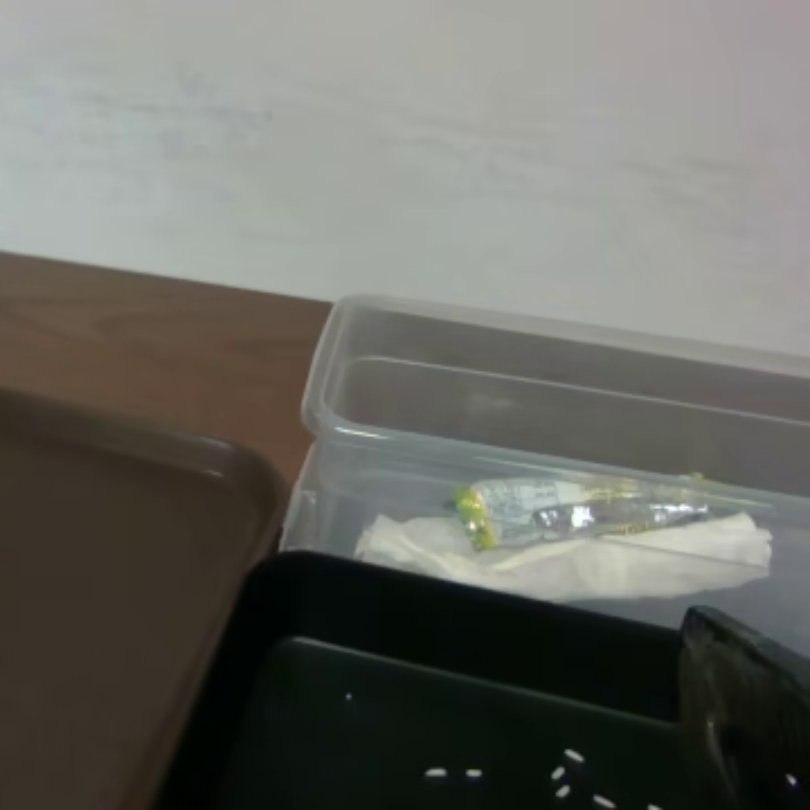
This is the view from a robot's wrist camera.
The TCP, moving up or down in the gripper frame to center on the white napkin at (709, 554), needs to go 133 millimetres down.
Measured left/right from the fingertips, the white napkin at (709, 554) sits 188 millimetres to the right.
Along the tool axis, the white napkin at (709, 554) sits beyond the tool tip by 207 millimetres.
